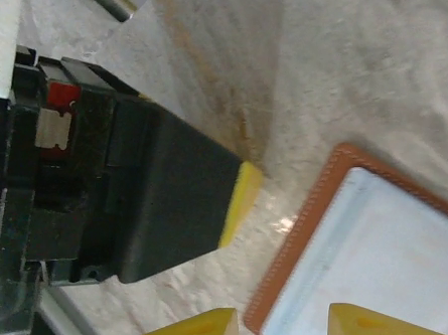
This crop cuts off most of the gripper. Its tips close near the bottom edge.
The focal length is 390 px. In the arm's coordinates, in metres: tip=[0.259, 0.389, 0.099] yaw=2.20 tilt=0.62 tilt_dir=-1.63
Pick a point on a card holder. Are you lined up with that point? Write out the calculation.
Card holder: at (409, 276)
Going straight down, the gripper lands at: (376, 248)
Gap right in the picture ≈ 0.013 m
Gap up in the picture ≈ -0.011 m
Picture right, in the arm's axes = (cos(yaw), sin(yaw)) = (cos(2.20), sin(2.20)) = (-0.589, 0.808)
Picture up, in the arm's axes = (-sin(yaw), cos(yaw)) = (-0.808, -0.589)
Move = gap right × picture right + gap up × picture up = 0.013 × (-0.589, 0.808) + (-0.011) × (-0.808, -0.589) = (0.001, 0.017) m
New position = tip + move = (0.259, 0.389) + (0.001, 0.017) = (0.260, 0.406) m
Length of the move = √(0.001² + 0.017²) = 0.017 m
Lined up (within 0.02 m)? 0.017 < 0.02, so yes
